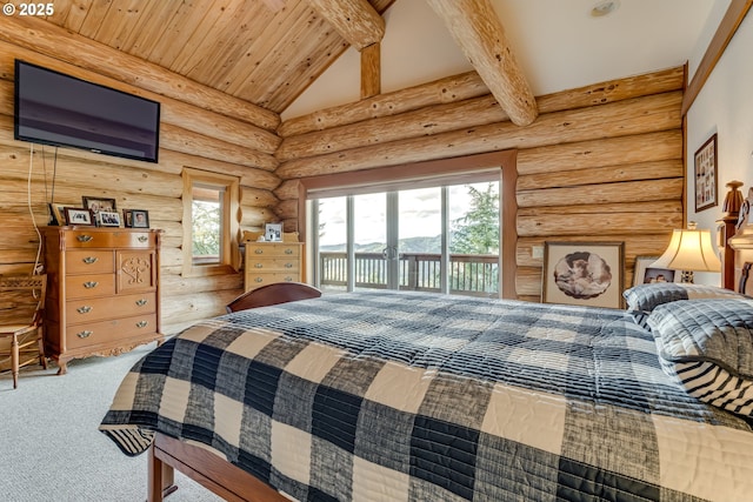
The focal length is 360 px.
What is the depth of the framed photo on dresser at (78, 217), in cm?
321.9
